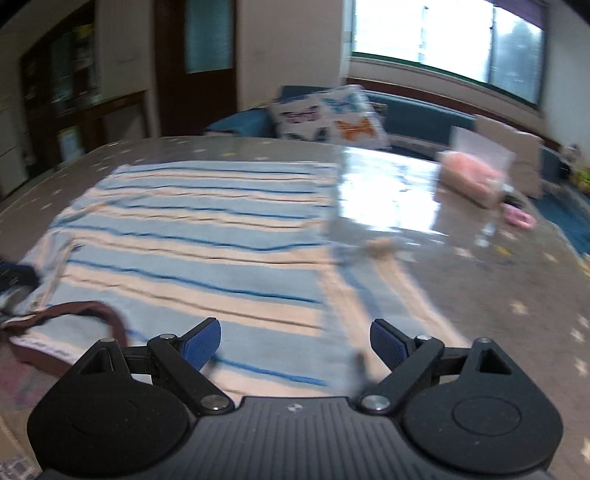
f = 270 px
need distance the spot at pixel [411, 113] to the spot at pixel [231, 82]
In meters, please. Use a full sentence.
The straight-line distance between the spot at pixel [411, 113] and the spot at pixel [231, 82] is 1.35 metres.
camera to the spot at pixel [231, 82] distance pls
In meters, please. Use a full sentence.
From where the picture was taken, the spot at pixel [231, 82] is about 1.78 metres away.
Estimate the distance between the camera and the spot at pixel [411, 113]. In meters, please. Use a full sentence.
From the look of it, the spot at pixel [411, 113] is 1.51 metres from the camera.
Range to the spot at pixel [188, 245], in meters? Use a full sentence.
Measured from the camera, the spot at pixel [188, 245] is 0.27 metres away.
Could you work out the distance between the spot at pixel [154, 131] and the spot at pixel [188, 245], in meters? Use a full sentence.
The estimated distance from the spot at pixel [188, 245] to the spot at pixel [154, 131] is 2.54 metres.
